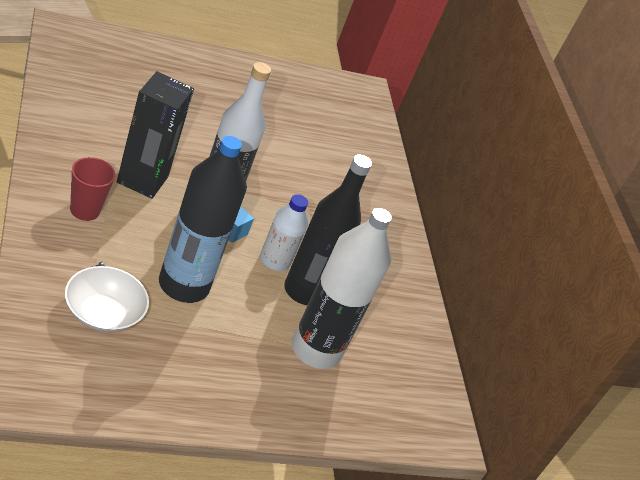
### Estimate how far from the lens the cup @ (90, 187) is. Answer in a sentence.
From the viewpoint of this photo, the cup @ (90, 187) is 1.72 m away.

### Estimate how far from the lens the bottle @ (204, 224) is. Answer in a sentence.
From the viewpoint of this photo, the bottle @ (204, 224) is 1.61 m away.

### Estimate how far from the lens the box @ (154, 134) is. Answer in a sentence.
From the viewpoint of this photo, the box @ (154, 134) is 1.79 m away.

